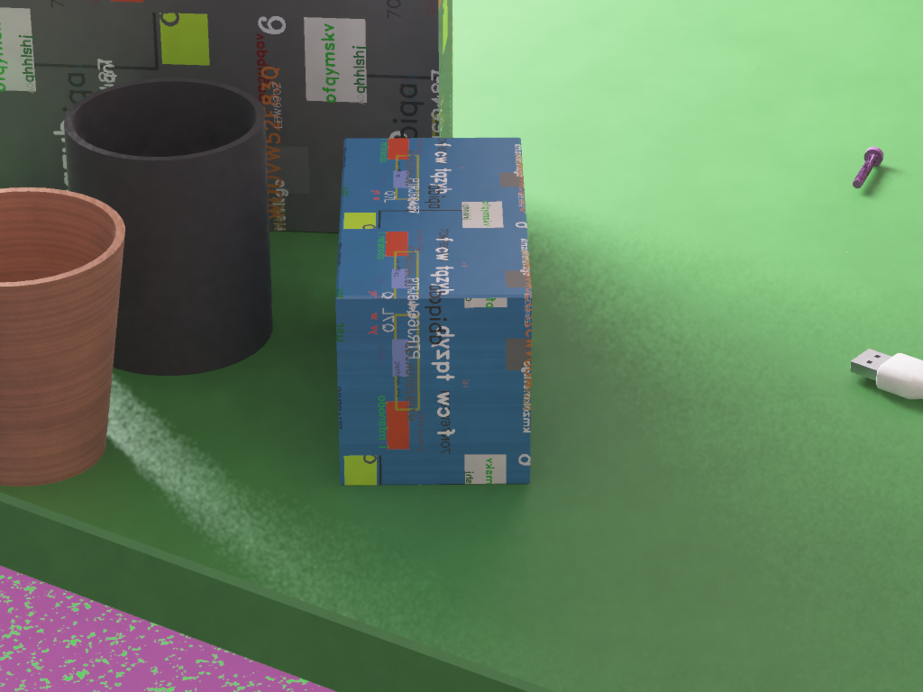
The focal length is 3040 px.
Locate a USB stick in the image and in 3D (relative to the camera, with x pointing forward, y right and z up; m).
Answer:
[891, 372], at (1.060, 0.150, -0.009)

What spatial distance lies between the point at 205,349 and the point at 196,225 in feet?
0.16

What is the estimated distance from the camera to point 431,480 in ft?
3.31

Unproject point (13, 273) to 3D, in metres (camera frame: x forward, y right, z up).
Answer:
(1.033, -0.153, 0.025)

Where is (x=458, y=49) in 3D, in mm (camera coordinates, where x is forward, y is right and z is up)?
(1336, -1, 131)

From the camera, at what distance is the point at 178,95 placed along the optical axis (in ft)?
3.60

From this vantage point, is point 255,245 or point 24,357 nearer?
point 24,357

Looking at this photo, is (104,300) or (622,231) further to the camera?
(622,231)

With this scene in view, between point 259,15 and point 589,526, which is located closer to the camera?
point 589,526

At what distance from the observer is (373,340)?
98.3cm

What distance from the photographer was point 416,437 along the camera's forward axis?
1.00 metres

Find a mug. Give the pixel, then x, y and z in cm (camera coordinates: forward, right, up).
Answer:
(180, 218), at (104.8, -9.7, 4.4)

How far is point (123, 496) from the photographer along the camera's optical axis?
1.00 meters

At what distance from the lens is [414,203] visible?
1.04m

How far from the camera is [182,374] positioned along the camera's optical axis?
1.08 m

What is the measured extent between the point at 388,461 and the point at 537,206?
22.0 centimetres

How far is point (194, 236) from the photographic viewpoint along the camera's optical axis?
1052 mm

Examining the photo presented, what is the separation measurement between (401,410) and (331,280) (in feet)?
0.51

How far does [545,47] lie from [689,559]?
1.379ft
